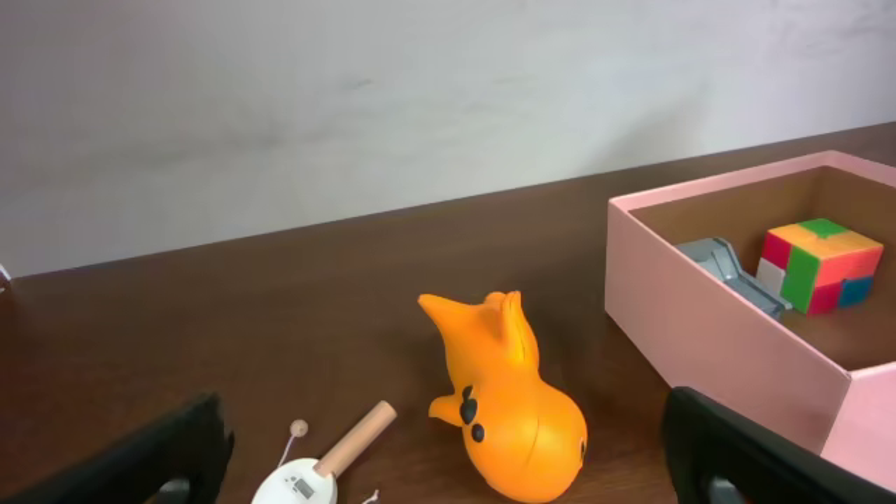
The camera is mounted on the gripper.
Operator: If you edit the photo so the coloured puzzle cube at (x=819, y=259) and the orange toy trade places, would the coloured puzzle cube at (x=819, y=259) then be on the left or right of the orange toy?
Robot: left
Operator: If the orange toy and the coloured puzzle cube at (x=819, y=259) were packed into a tray keeping their left-to-right order from the photo, which end would the orange toy go in, left or right?
Robot: left
